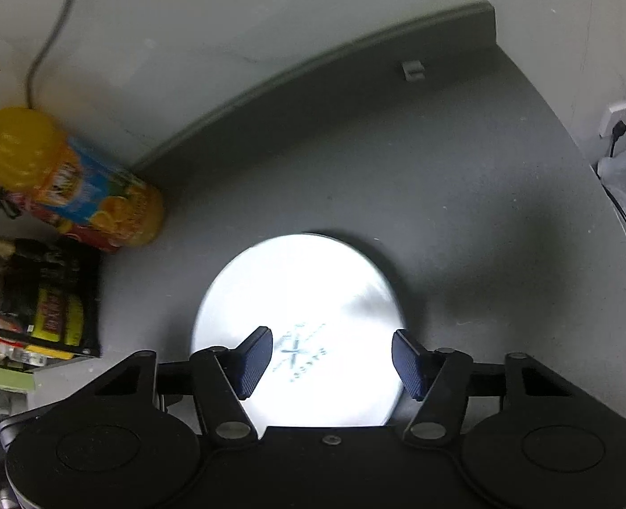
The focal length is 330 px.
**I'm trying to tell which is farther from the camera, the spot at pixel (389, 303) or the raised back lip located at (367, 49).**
The raised back lip located at (367, 49)

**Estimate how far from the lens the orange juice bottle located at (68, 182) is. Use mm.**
259 millimeters

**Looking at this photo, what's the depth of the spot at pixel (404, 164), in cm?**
25.8 centimeters

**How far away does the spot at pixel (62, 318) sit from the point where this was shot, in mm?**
329 millimeters

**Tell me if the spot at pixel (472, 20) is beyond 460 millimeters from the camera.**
No

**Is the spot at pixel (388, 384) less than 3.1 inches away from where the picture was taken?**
No

